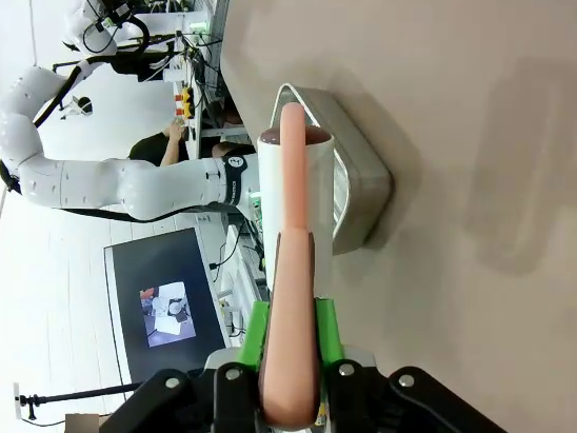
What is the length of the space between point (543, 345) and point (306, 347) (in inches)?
7.60

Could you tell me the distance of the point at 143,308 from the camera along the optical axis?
3.761ft

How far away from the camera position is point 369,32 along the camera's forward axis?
350mm

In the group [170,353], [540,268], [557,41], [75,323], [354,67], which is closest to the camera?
[557,41]

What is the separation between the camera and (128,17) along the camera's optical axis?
816 mm

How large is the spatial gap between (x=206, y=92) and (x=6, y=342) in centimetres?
239.3

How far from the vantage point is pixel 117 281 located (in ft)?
3.89

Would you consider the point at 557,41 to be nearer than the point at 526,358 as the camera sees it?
Yes

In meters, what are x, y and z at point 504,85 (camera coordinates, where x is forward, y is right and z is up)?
(0.220, 0.145, 0.089)

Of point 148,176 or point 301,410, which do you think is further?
point 148,176

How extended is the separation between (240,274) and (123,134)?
121.00 inches

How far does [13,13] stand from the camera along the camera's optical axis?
3229 millimetres

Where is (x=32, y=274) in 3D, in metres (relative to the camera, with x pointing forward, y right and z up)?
(2.644, -2.110, -0.453)

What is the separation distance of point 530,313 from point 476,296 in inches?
2.03

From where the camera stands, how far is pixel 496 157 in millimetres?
238

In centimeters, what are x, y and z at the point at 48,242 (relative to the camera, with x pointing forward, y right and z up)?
(283.9, -204.7, -20.5)

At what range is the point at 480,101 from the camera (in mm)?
243

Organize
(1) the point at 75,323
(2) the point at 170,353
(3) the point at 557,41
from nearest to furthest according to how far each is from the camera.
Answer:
(3) the point at 557,41
(2) the point at 170,353
(1) the point at 75,323

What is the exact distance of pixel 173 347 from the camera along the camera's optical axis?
108.3 cm

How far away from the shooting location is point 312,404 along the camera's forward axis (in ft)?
0.34

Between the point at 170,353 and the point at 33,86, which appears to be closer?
the point at 33,86

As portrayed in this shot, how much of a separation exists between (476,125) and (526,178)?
56 mm

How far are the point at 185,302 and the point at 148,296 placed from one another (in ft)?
0.41
